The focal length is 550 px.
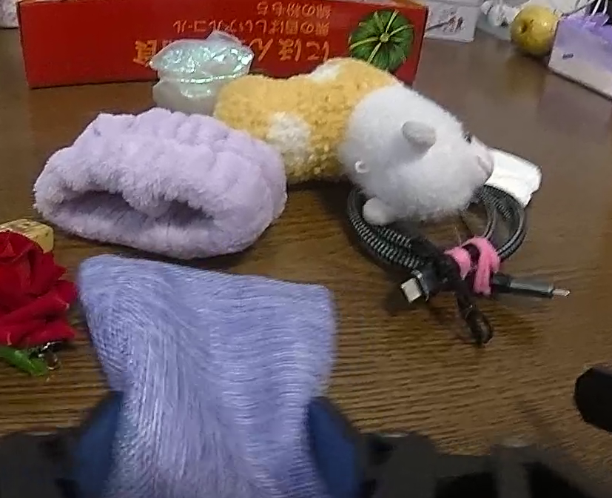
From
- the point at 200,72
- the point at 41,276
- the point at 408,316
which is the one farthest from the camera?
the point at 200,72

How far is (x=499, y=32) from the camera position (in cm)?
75.5

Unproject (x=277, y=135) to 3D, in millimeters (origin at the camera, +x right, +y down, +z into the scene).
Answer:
(-13, -53, 256)

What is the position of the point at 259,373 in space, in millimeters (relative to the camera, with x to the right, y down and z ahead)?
(-14, 38, 168)

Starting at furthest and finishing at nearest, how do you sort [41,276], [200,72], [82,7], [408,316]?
[82,7] → [200,72] → [408,316] → [41,276]

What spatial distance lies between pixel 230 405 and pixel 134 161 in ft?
0.319

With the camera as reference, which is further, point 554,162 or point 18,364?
point 554,162

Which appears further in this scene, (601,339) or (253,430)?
(601,339)

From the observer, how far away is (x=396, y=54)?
1.468 feet

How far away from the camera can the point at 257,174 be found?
21.1cm

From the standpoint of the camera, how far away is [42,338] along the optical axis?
0.165 m

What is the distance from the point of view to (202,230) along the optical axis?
0.687 ft

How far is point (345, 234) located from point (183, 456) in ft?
0.492

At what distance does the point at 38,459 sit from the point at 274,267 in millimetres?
159

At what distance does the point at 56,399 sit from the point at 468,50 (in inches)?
24.28

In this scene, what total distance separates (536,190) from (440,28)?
41.8 cm

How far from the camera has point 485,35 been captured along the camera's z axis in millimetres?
731

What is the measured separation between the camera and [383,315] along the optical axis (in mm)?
219

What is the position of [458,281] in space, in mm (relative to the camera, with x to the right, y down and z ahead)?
(60, 12, 211)

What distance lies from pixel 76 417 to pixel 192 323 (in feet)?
0.160

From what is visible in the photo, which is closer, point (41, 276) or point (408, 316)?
point (41, 276)

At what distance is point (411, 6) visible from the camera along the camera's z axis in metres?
0.425

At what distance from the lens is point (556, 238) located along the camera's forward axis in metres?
0.291
